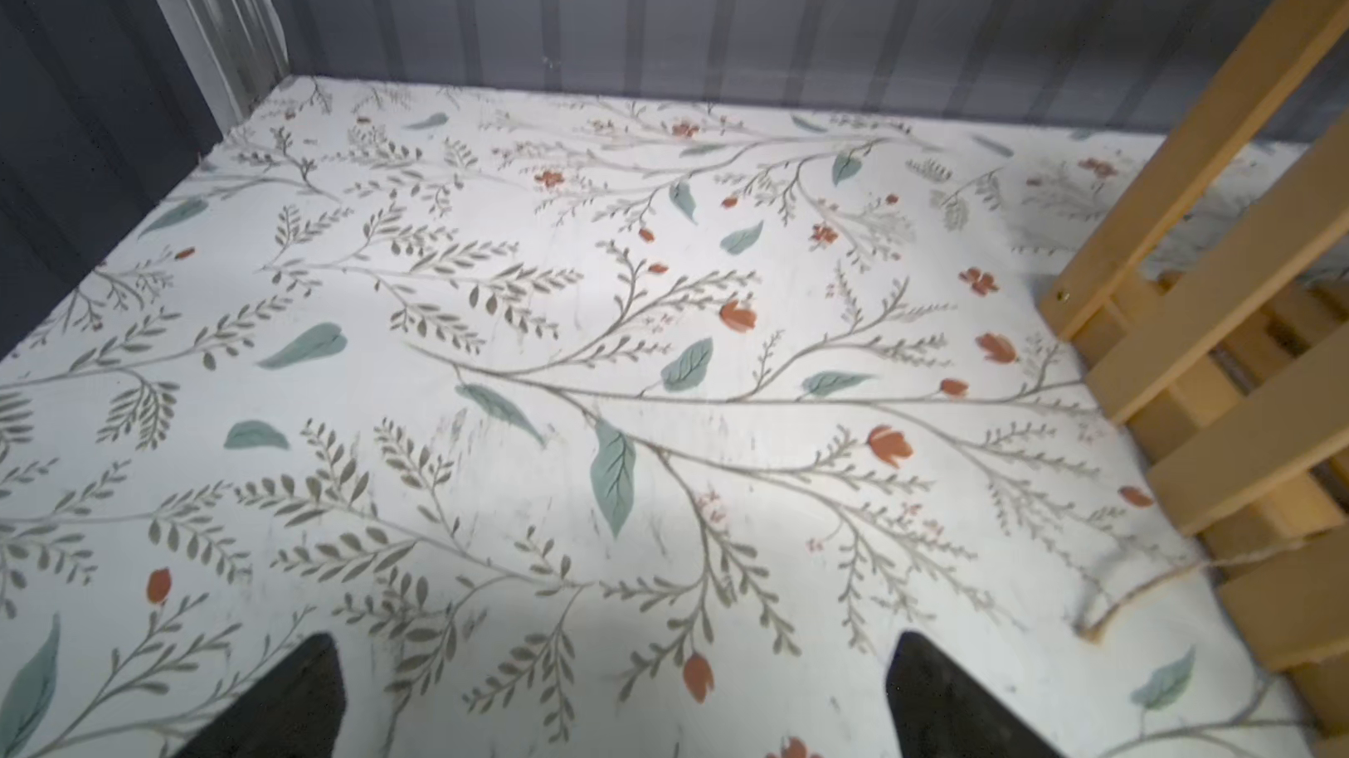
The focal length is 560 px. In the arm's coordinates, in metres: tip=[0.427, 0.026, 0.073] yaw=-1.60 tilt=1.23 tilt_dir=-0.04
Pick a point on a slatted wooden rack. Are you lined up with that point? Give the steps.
Slatted wooden rack: pixel (1273, 397)
Spot straight below the gripper: (605, 739)
Error right in the picture ≈ 0.182 m
Error up in the picture ≈ 0.066 m
Picture right, in the arm's axes = (cos(yaw), sin(yaw)) = (cos(-1.60), sin(-1.60)) = (-0.029, -1.000)
Picture up, in the arm's axes = (-sin(yaw), cos(yaw)) = (1.000, -0.029)
Move = error right × picture right + error up × picture up = 0.182 × (-0.029, -1.000) + 0.066 × (1.000, -0.029) = (0.061, -0.184) m
Target = tip + move = (0.427, 0.026) + (0.061, -0.184) = (0.488, -0.158) m
Distance to move = √(0.061² + (-0.184)²) = 0.194 m
Lined up (within 0.02 m)? 0.194 ≥ 0.02, so no
